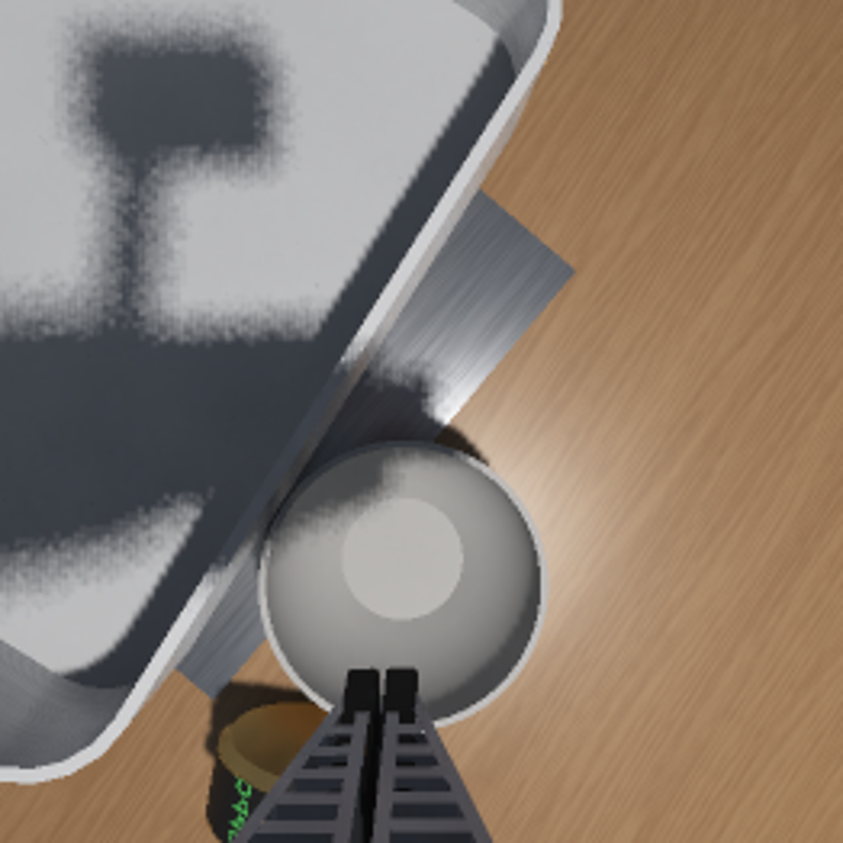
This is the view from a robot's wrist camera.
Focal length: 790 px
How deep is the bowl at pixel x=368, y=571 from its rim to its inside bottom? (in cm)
5
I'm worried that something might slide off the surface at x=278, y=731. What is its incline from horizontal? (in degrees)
90
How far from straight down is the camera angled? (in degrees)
2
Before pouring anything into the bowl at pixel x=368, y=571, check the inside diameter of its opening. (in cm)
11
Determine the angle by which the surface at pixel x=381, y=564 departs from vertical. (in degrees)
90
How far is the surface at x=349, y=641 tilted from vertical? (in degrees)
36
